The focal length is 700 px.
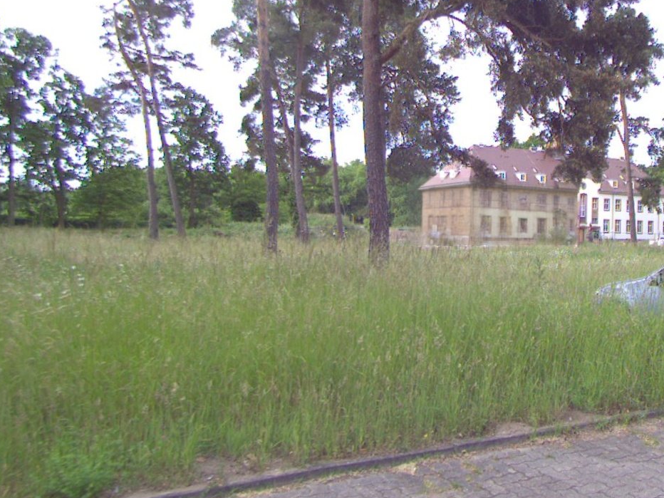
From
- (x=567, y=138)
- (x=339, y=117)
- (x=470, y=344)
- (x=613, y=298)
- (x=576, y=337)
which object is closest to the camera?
(x=470, y=344)

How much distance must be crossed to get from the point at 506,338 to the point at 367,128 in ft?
32.1

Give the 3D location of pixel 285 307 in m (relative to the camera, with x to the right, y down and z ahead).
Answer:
(-0.33, 0.42, 5.35)

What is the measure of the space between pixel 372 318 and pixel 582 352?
5.80 ft

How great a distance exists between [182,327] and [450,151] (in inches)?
373

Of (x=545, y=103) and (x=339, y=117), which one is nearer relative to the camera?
(x=545, y=103)

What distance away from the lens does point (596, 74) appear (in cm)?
939

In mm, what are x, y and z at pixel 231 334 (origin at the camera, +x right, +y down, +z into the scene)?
(-687, 580, 5158)

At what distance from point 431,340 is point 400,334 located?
0.78ft

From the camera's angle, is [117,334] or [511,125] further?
[511,125]

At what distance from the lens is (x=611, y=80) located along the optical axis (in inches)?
361

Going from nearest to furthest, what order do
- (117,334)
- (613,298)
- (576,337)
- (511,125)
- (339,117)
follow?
(117,334) < (576,337) < (613,298) < (511,125) < (339,117)

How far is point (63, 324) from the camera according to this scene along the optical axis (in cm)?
554

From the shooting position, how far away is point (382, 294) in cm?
561

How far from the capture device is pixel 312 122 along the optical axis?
53.7m

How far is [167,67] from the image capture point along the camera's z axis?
50646mm

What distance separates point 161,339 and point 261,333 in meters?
0.64

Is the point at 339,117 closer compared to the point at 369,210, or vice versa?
the point at 369,210

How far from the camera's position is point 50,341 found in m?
4.88

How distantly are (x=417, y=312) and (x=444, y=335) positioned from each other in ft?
1.14

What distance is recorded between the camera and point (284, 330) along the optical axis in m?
5.10

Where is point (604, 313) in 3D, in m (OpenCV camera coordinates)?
(2.50, 0.57, 6.18)

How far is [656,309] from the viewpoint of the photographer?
610cm
